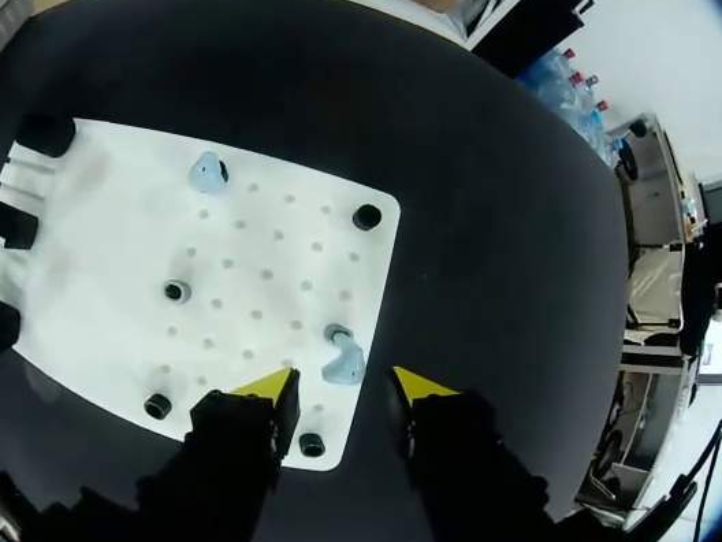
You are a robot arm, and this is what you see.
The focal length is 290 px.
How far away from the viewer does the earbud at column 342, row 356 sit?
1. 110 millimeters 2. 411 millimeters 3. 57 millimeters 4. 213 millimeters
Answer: 1
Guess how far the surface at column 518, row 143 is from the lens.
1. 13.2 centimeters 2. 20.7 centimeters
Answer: 2
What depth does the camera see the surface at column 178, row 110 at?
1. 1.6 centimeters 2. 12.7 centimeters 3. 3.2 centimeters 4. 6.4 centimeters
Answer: 2
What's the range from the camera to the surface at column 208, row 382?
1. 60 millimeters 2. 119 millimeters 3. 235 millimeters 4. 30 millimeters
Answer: 2
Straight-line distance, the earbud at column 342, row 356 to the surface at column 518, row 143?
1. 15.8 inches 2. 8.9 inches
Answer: 2
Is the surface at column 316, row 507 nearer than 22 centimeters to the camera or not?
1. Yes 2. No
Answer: 1
